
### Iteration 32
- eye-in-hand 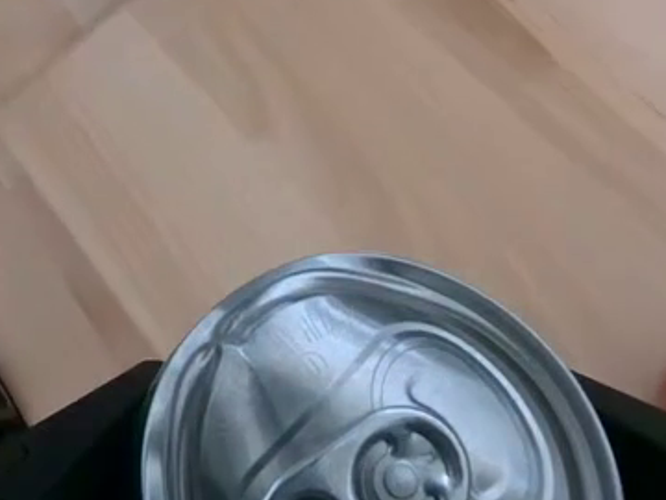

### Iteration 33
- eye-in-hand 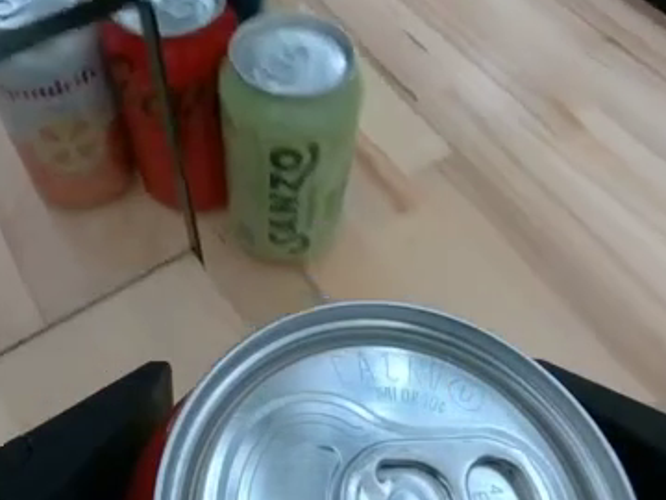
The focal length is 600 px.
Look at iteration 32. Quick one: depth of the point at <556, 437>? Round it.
From the lens, the point at <556, 437> is about 3 inches away.
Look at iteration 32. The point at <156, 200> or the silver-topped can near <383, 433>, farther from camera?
Comparing the silver-topped can near <383, 433> and the point at <156, 200>, the more distant object is the point at <156, 200>.
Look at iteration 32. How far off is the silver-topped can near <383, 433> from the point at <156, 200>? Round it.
distance from the point at <156, 200> to the silver-topped can near <383, 433> is roughly 9 inches
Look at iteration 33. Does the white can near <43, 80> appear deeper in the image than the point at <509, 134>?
No
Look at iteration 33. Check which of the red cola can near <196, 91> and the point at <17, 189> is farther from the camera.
Comparing how far the red cola can near <196, 91> and the point at <17, 189> are from the camera, the farther is the point at <17, 189>.
